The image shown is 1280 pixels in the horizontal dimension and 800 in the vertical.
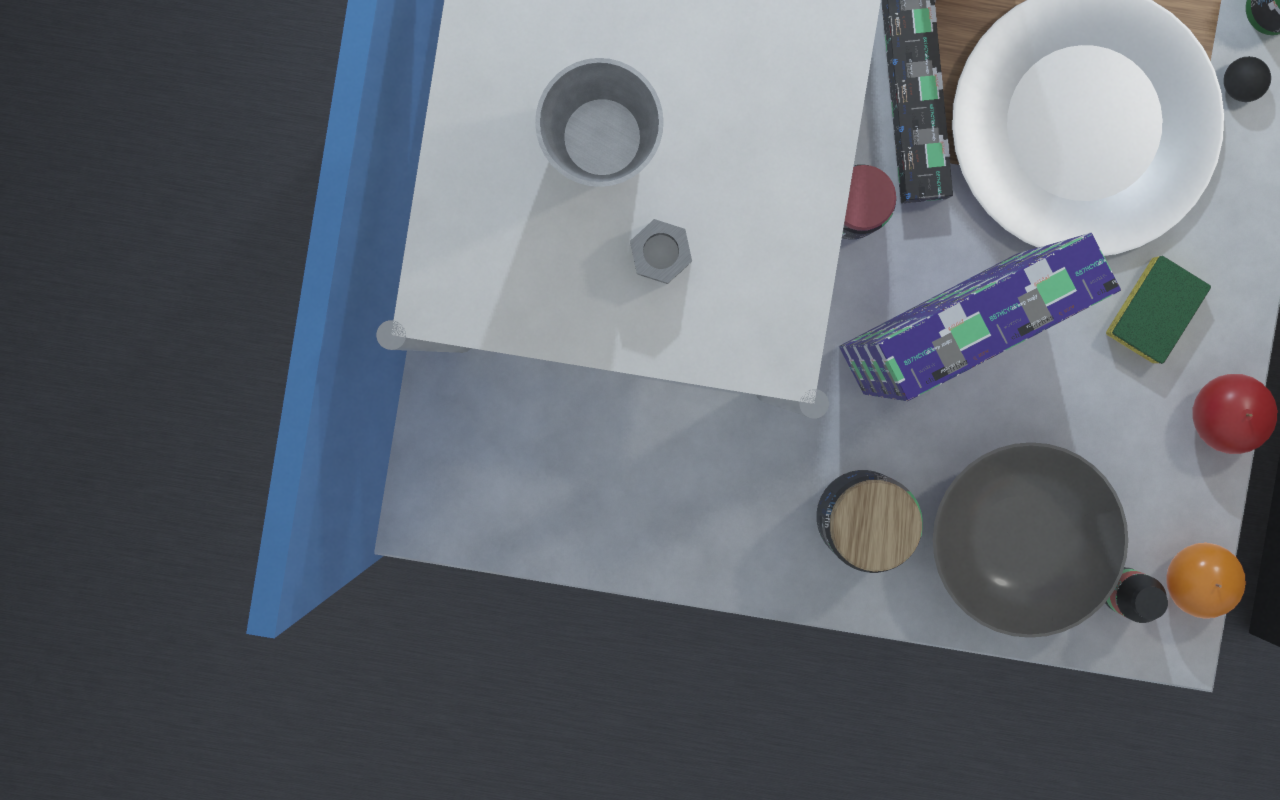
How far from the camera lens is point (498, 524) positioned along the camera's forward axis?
1.700m

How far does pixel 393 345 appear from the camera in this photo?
121.9 centimetres

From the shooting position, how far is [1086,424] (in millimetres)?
1697

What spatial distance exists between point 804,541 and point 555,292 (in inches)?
22.41

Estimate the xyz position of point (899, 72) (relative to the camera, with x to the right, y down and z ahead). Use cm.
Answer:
(24.3, -30.6, 165.3)

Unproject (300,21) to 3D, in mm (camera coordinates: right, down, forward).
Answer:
(-468, -522, 2436)

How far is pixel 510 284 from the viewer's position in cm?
121.8

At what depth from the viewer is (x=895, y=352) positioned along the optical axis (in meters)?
1.410

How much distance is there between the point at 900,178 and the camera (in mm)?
1679

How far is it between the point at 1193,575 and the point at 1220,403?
0.530 ft

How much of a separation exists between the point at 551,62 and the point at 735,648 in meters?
1.381

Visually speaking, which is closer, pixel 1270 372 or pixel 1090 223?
pixel 1090 223

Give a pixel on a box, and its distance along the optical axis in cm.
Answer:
(980, 318), 140.9 cm

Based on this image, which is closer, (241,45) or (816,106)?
(816,106)

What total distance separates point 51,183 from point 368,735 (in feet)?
2.891

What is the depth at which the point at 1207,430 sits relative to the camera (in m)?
1.646

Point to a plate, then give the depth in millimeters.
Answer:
(1088, 121), 1686 millimeters

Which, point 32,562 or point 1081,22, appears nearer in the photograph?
point 1081,22

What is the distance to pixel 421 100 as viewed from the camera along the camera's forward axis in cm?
152.5
